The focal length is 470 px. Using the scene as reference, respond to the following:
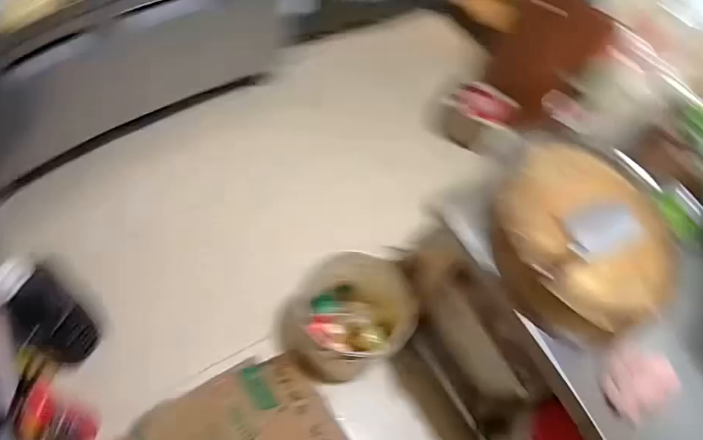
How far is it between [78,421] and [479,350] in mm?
1159

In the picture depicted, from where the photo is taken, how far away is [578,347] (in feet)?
2.358

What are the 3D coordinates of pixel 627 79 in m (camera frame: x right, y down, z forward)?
(0.887, -0.505, 1.297)

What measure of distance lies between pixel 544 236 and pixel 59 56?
1.467 meters

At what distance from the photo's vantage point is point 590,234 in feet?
2.427

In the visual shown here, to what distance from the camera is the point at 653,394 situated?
675mm

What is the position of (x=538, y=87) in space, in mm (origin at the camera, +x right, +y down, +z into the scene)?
(725, -551, 1710)

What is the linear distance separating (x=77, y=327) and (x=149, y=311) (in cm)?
32.1

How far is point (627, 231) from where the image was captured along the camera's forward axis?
75.6cm

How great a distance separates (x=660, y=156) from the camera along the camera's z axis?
101.4 cm

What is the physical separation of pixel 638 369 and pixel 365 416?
2.814 ft

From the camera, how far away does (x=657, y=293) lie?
2.362 ft

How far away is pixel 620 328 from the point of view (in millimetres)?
694

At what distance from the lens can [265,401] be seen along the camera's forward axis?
4.379 ft

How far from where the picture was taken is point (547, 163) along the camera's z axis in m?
0.834

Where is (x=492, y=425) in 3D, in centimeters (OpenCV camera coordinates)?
(38.1, 54.9, 113.5)
